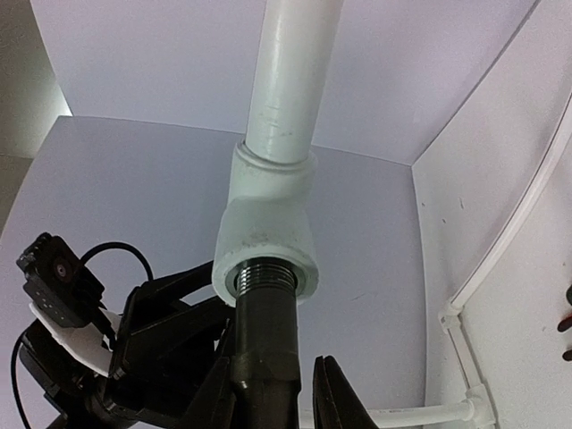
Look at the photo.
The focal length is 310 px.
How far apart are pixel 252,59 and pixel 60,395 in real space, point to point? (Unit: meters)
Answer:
Roughly 0.583 meters in a straight line.
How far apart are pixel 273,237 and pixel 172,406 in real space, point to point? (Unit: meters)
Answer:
Roughly 0.135 meters in a straight line.
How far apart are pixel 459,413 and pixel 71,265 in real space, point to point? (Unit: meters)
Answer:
Roughly 0.487 meters in a straight line.
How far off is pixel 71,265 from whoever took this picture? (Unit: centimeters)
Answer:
Roughly 15.0 centimeters from the viewpoint.
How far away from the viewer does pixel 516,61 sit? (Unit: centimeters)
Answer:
36.6 centimeters.
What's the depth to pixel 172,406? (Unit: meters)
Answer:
It's 0.151 meters away.
